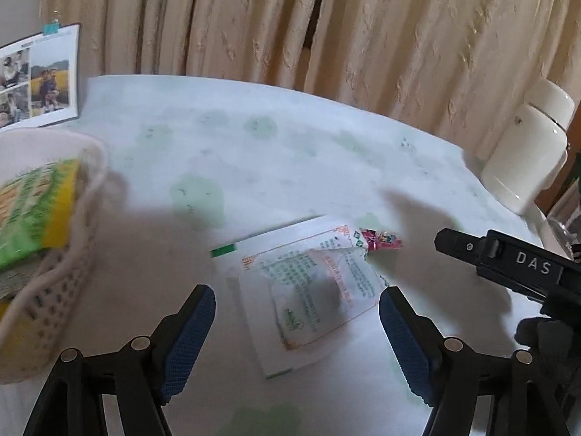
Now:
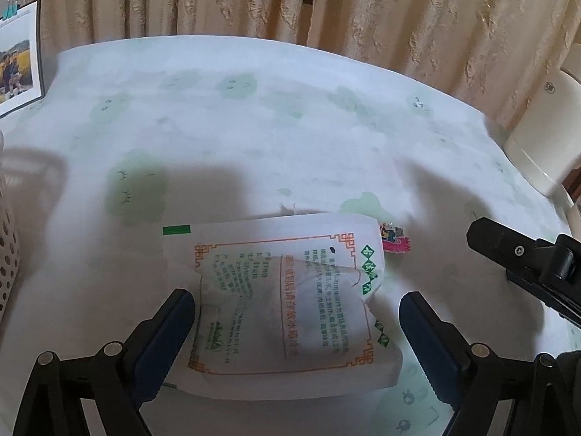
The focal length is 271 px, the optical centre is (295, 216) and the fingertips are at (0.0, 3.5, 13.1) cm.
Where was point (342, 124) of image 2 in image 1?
[346, 161]
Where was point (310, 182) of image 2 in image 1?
[328, 205]
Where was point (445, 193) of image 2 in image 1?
[427, 214]
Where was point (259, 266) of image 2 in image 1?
[293, 264]
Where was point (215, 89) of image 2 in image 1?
[243, 128]
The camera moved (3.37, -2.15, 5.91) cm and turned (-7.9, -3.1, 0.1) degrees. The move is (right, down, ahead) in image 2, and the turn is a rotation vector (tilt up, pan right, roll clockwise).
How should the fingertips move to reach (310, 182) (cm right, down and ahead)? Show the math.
Match in image 1: (328, 205)
Lens distortion: small
With the camera's turn undone = (328, 205) rotated by (7.9, 3.1, -0.1) degrees = (344, 167)
Shift in x = 344 - 310 = 34 px
Pixels from centre = 344 - 295 = 49 px
Depth = (focal length × move right - pixels from centre × move ahead) / shift = (271 × 3.37 - 49 × 5.91) / 34 = (913.27 - 289.59) / 34 = 623.68 / 34 = 18.3 cm
Right of the camera = (x - centre x) × depth / focal length = (310 - 295) × 18.3 / 271 = 1.0 cm
Down from the camera = (y - centre y) × depth / focal length = (182 - 216) × 18.3 / 271 = -2.3 cm
From the fingertips = (right, down, depth) - fingertips = (1.0, -2.3, 18.3) - (0.0, 3.5, 13.1) = (1.0, -5.8, 5.2) cm
Between the fingers? no
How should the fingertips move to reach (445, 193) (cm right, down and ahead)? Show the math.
Match in image 1: (427, 214)
Lens distortion: too large to triangulate
Estimated depth ≈ 21.2 cm
Right of the camera ≈ 13.2 cm
Down from the camera ≈ -2.1 cm
From the fingertips = (right, down, depth) - fingertips = (13.2, -2.1, 21.2) - (0.0, 3.5, 13.1) = (13.2, -5.6, 8.1) cm
Between the fingers? no
